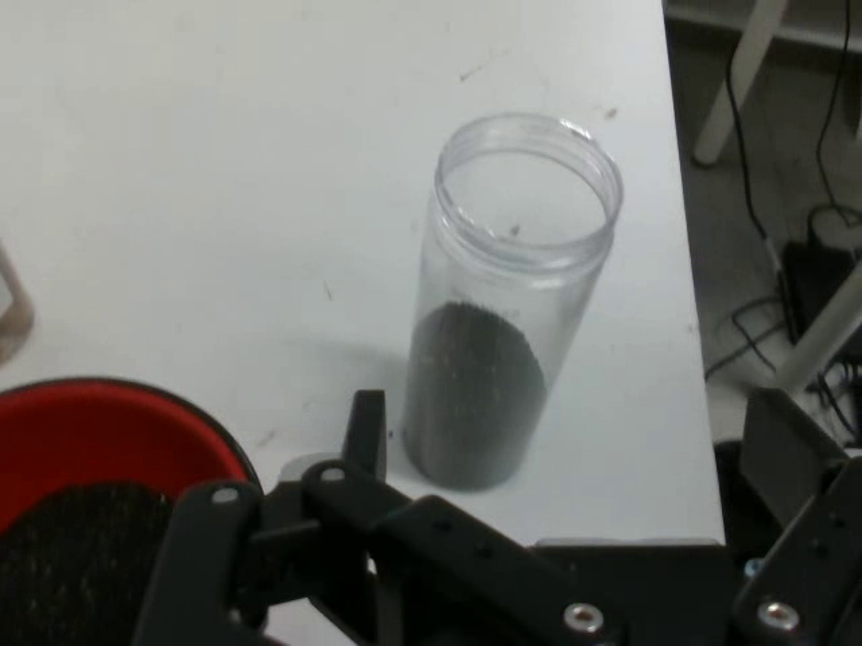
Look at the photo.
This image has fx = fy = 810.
- object width the jar at [528, 191]: 0.06 m
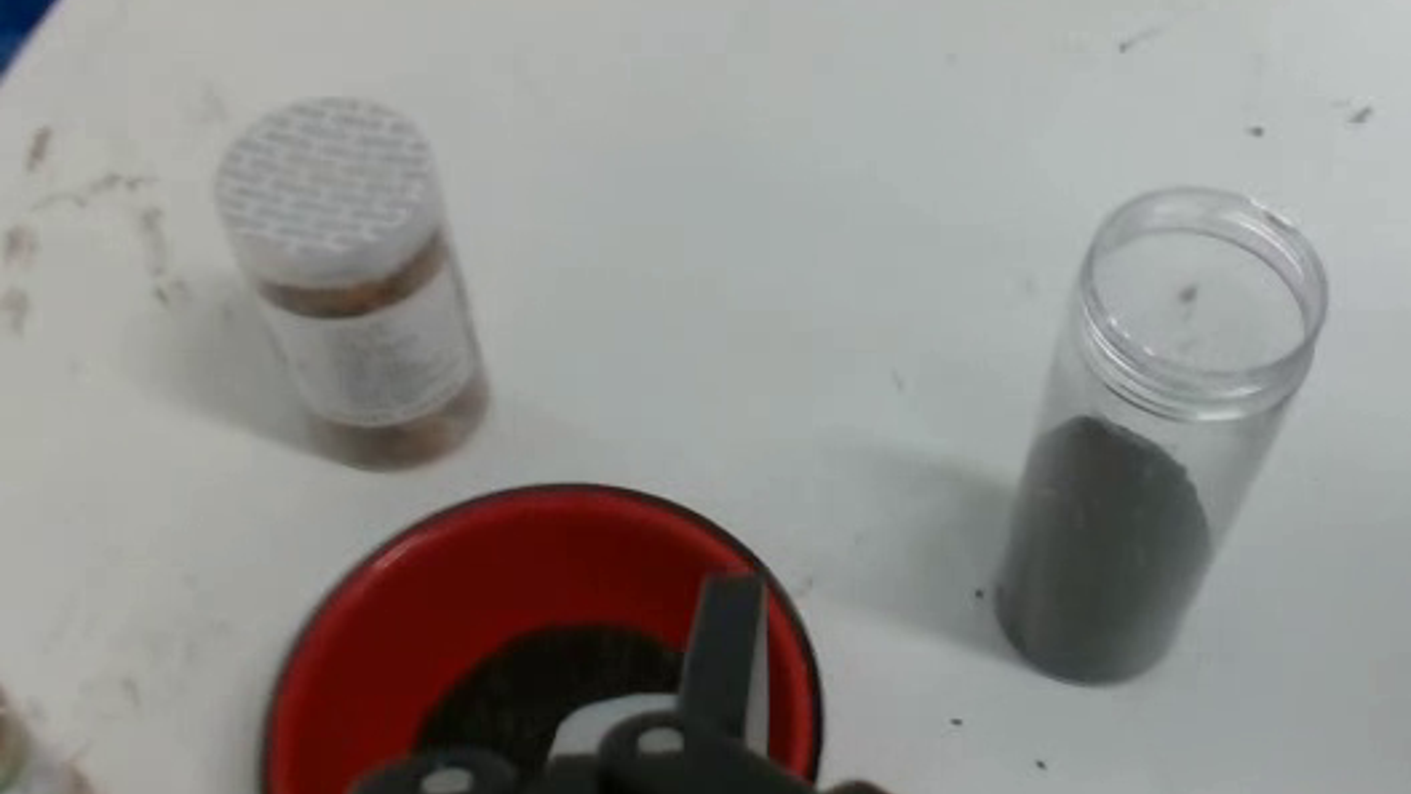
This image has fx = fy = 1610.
- object width the spice jar at [330, 185]: 0.06 m
